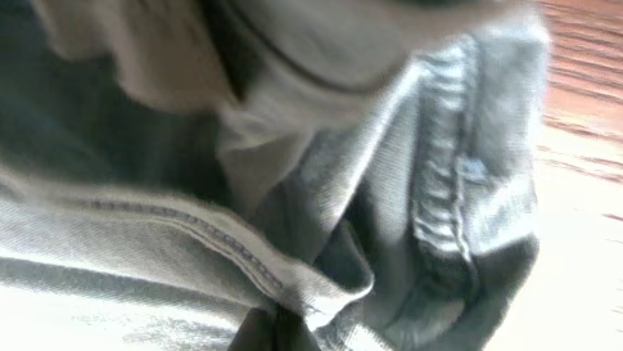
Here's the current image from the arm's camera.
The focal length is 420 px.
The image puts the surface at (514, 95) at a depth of 9.7 centimeters.
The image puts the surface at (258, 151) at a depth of 10.3 centimeters.
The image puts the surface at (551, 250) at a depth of 12.3 centimeters.
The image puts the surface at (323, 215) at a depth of 10.3 centimeters.
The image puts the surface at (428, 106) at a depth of 9.8 centimeters.
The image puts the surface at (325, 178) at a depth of 10.0 centimeters.
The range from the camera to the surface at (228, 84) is 9.7 centimeters.
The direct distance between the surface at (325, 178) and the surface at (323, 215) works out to 1.0 centimeters.
